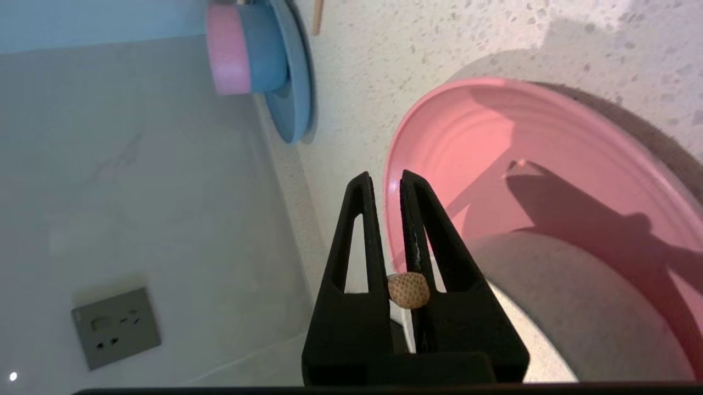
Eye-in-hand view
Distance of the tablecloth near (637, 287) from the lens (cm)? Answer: No tablecloth in view, so I can't say.
Need depth of the point at (621, 255) from the camera. Answer in cm. Answer: About 13.1 centimeters.
camera to the pink plate near (549, 165) distance pls
Answer in cm. Answer: About 14.7 centimeters.
